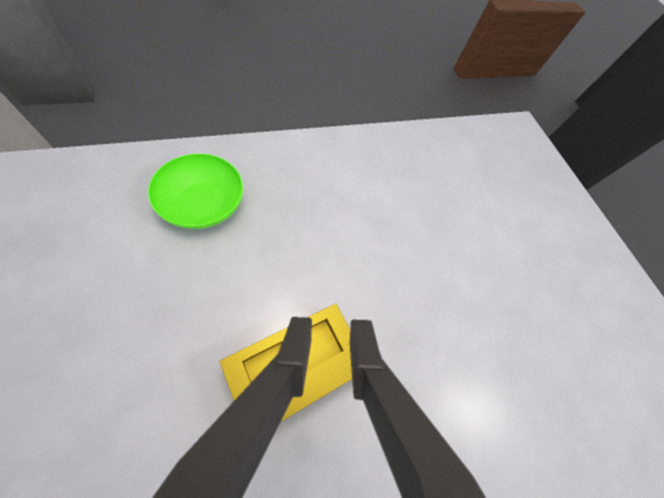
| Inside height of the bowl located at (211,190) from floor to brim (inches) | 1.0 inches |
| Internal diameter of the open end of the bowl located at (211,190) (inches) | 4.0 inches |
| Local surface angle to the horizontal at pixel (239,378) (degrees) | 0 degrees |
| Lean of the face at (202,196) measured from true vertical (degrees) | 90 degrees |
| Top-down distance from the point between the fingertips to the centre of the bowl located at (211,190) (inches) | 9.2 inches |
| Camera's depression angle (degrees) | 63 degrees |
